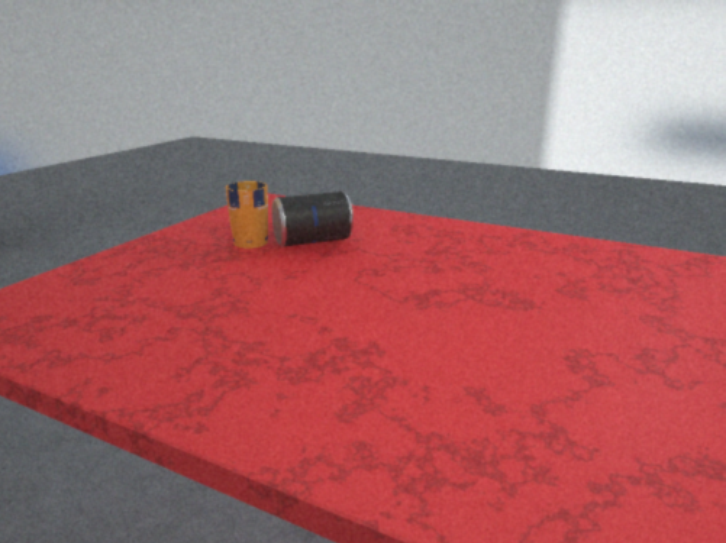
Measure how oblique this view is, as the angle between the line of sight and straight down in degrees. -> 68°
